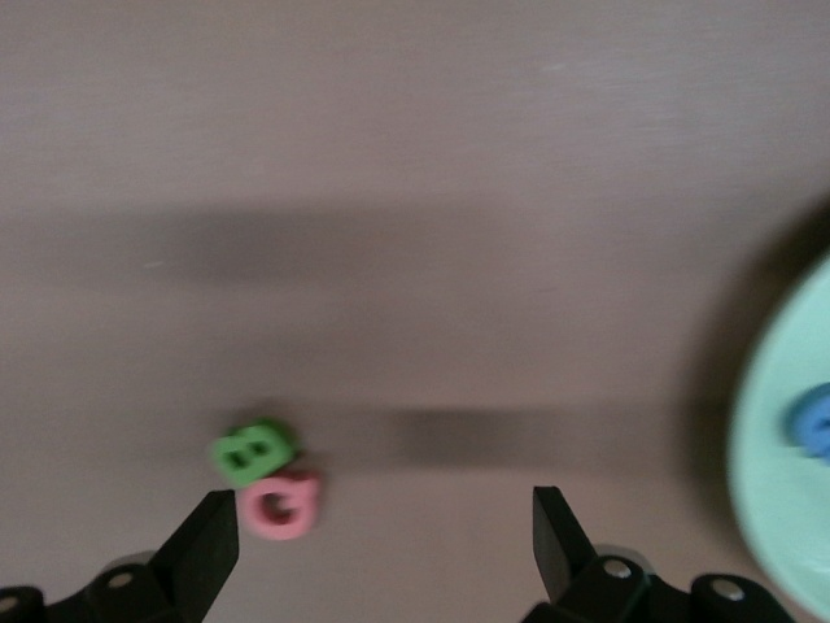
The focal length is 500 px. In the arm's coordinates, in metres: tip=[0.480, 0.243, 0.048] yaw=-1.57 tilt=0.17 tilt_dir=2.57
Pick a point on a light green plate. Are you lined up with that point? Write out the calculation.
Light green plate: pixel (780, 486)
Where the gripper would land: (402, 420)
Offset right in the picture: about 0.154 m
Offset up in the picture: about -0.021 m
Picture right, in the arm's axes = (cos(yaw), sin(yaw)) = (cos(-1.57), sin(-1.57)) = (0.001, -1.000)
Picture up, in the arm's axes = (-sin(yaw), cos(yaw)) = (1.000, 0.001)
Move = offset right * picture right + offset up * picture up = 0.154 * (0.001, -1.000) + (-0.021) * (1.000, 0.001) = (-0.021, -0.154) m
Goal = tip + move = (0.480, 0.243) + (-0.021, -0.154) = (0.459, 0.089) m
Distance to move = sqrt((-0.021)^2 + (-0.154)^2) = 0.155 m
Lined up (within 0.02 m)? 0.155 >= 0.02, so no
